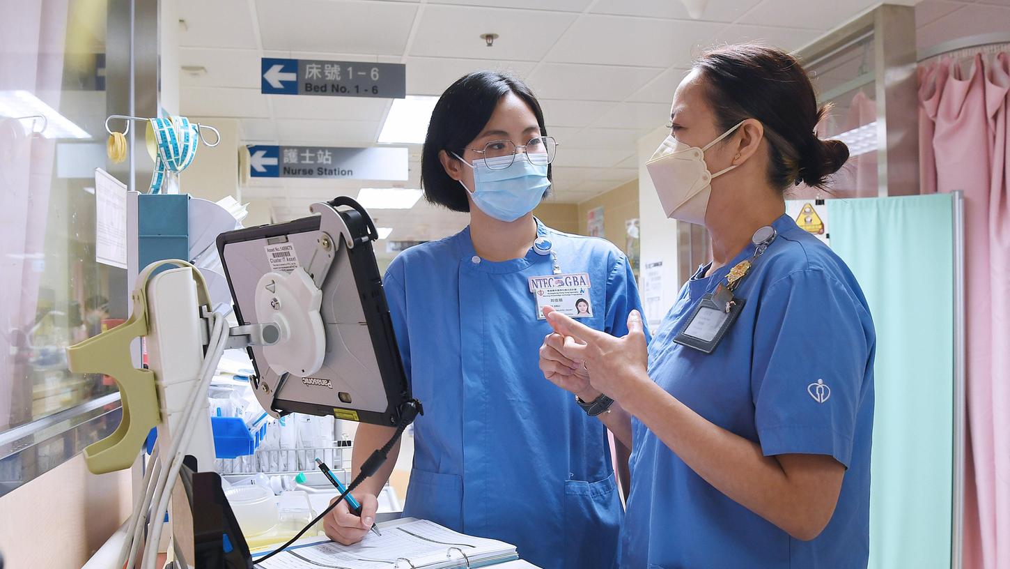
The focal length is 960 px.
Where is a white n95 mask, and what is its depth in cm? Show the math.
Pixel: (684, 178)
Edge pixels: (680, 219), (688, 146)
Size in pixels = √((688 − 680)² + (219 − 146)²) = 73 px
Physical size ≈ 9.6 cm
Depth = focal length × physical size ÷ size in pixels = 960 × 9.6 ÷ 73 = 126.2 cm
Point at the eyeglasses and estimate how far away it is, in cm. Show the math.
Pixel: (509, 150)
Edge pixels: (466, 148), (556, 148)
Size in pixels = 556 − 466 = 90 px
Physical size ≈ 13.9 cm
Depth = focal length × physical size ÷ size in pixels = 960 × 13.9 ÷ 90 = 148.3 cm
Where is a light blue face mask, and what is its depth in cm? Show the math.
Pixel: (507, 186)
Edge pixels: (460, 184), (549, 187)
Size in pixels = √((549 − 460)² + (187 − 184)²) = 89 px
Physical size ≈ 13.4 cm
Depth = focal length × physical size ÷ size in pixels = 960 × 13.4 ÷ 89 = 144.5 cm
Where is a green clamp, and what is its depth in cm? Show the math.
Pixel: (125, 376)
Edge pixels: (103, 473), (156, 261)
Size in pixels = √((156 − 103)² + (473 − 261)²) = 219 px
Physical size ≈ 19.9 cm
Depth = focal length × physical size ÷ size in pixels = 960 × 19.9 ÷ 219 = 87.2 cm
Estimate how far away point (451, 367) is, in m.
1.35
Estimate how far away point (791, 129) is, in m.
1.16
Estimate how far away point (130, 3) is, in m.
1.86
